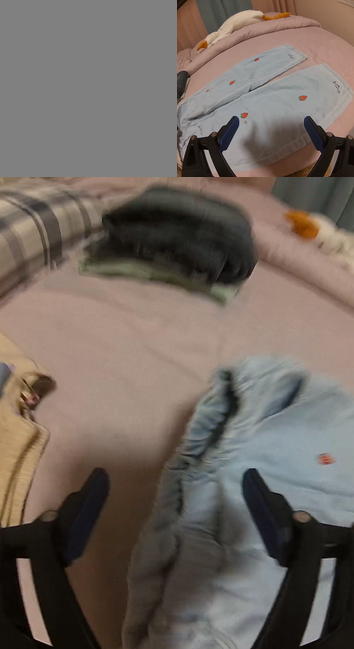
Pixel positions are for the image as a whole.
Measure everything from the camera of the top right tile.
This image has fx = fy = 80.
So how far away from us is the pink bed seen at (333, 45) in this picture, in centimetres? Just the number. 29.4
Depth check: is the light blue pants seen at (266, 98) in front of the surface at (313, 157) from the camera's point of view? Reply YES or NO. NO
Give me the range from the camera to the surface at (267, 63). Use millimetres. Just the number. 295
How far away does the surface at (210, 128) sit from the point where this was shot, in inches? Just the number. 7.2
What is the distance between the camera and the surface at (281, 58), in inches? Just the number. 11.7
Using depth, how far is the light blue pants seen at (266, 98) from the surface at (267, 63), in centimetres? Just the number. 14.0
